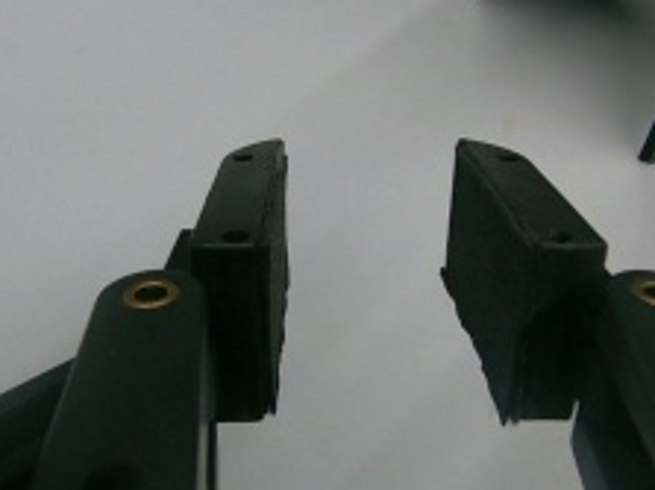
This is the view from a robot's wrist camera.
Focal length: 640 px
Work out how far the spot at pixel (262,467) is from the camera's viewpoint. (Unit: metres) 0.163 m
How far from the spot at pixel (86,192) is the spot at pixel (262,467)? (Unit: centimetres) 9.8 cm
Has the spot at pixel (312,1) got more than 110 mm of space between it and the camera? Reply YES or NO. YES
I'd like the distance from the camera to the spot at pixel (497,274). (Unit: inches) 3.6 in
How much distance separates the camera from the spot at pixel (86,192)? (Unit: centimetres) 19.5 cm
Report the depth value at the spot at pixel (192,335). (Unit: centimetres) 7.1 cm
